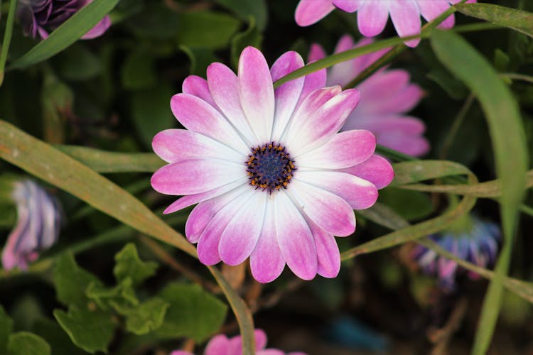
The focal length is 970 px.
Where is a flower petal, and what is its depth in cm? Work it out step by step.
Location: (256, 92)
Opposite edges: (249, 47), (264, 142)
Apparent size = √((264 − 249)² + (142 − 47)²) = 96 px
Real size ≈ 2.4 cm
Distance from the camera = focal length × real size / apparent size = 970 × 2.4 / 96 = 24.2 cm
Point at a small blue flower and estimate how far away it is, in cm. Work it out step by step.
Location: (463, 247)
Opposite edges: (422, 269), (500, 231)
Apparent size = √((500 − 422)² + (269 − 231)²) = 87 px
Real size ≈ 2.8 cm
Distance from the camera = focal length × real size / apparent size = 970 × 2.8 / 87 = 31.2 cm
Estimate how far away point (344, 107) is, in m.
0.237
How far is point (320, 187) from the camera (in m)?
0.246
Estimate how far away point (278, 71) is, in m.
0.246
